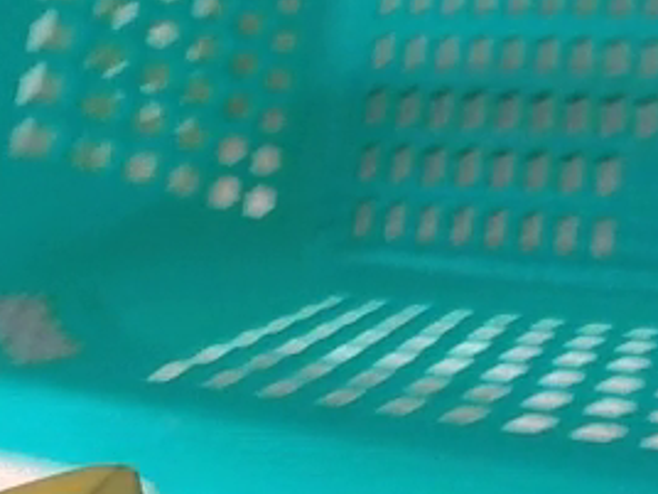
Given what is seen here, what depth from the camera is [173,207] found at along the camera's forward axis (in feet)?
0.699

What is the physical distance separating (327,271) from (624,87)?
8.7cm

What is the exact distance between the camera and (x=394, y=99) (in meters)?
0.251

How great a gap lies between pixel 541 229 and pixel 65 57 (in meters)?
0.115

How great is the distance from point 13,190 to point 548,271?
121 millimetres

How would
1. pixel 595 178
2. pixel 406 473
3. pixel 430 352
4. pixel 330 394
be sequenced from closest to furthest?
1. pixel 406 473
2. pixel 330 394
3. pixel 430 352
4. pixel 595 178

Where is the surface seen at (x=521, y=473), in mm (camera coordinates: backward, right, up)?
(-130, 26, -30)

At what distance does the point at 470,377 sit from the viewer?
0.162 meters

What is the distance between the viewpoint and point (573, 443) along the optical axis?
0.133 metres

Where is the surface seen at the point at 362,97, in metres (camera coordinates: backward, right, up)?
(-0.253, 0.009, 0.039)

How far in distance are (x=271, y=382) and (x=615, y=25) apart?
130 mm

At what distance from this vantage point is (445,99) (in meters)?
0.246

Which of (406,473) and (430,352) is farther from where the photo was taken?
(430,352)

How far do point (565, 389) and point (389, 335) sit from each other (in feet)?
0.155

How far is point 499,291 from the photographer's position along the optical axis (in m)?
0.225

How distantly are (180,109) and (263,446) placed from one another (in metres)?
0.096

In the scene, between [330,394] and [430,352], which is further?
[430,352]

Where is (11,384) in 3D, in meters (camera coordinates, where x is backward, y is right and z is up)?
(-0.159, -0.048, -0.021)

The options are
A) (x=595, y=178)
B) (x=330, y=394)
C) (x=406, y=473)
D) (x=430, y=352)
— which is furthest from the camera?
(x=595, y=178)

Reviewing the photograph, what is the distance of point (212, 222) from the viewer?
22.3cm

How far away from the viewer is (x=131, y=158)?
0.203 m

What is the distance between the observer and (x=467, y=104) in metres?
0.243
